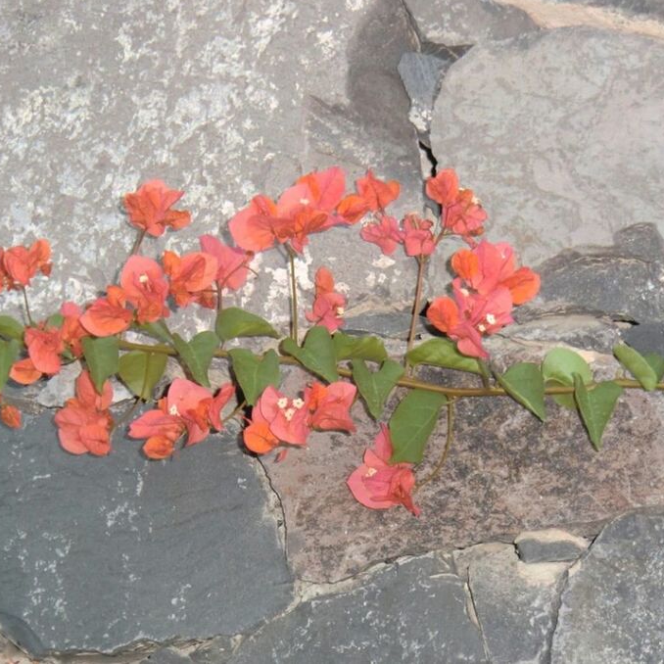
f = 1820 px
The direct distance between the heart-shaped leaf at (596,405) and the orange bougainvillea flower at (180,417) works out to 269 millimeters.
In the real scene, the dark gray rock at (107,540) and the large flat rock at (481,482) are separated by 263 millimeters, point to point.
